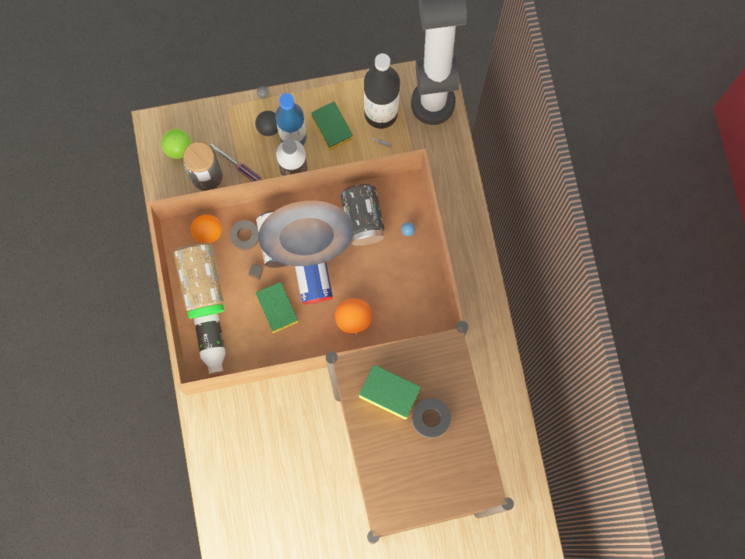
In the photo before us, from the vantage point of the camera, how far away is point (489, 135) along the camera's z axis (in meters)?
3.118

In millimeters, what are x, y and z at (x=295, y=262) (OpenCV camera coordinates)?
(-157, -34, 2506)

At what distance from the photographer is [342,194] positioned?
2658 millimetres

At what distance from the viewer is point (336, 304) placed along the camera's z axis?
266.6 cm

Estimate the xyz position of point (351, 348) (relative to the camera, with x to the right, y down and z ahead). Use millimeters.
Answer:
(-46, 149, 2646)

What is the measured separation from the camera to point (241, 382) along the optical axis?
8.542ft

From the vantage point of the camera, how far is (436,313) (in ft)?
8.736

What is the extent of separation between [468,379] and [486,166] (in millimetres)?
1266

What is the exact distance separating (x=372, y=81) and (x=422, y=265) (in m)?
0.417

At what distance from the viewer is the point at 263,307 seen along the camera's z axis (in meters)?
2.636

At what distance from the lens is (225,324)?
2656 millimetres

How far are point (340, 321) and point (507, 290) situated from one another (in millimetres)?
819

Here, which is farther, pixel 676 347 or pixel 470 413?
pixel 676 347

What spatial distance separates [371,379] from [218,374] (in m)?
0.665

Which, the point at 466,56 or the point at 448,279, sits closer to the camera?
the point at 448,279

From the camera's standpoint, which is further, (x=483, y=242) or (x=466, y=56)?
(x=466, y=56)

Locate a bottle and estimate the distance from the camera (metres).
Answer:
(210,342), 2.594 metres

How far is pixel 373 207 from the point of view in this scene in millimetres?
2639
